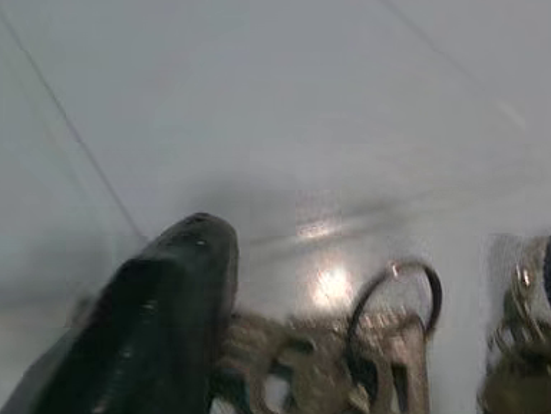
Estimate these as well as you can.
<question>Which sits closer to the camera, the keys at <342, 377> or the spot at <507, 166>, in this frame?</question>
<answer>keys at <342, 377></answer>
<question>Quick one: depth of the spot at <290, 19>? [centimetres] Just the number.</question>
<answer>17.5</answer>
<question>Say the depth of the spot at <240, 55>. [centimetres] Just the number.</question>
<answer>16.0</answer>
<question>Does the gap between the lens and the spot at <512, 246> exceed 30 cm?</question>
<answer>nope</answer>
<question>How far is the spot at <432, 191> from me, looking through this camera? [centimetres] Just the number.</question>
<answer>13.6</answer>
